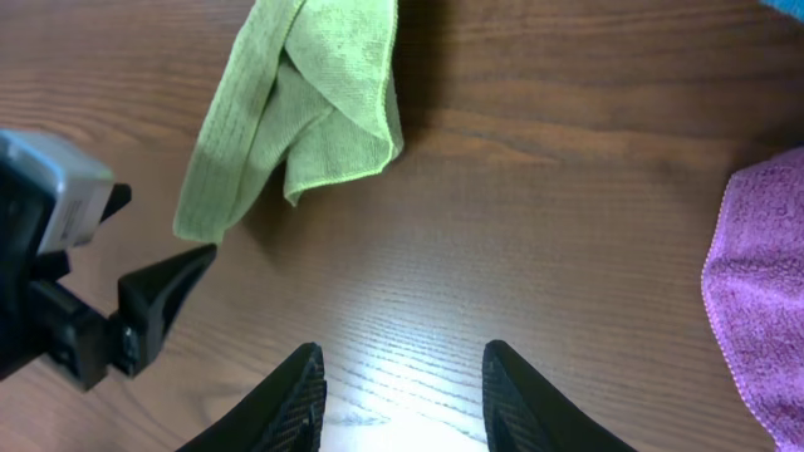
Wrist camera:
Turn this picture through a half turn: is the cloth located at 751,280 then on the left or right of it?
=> left
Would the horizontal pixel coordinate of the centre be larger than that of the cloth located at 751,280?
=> no
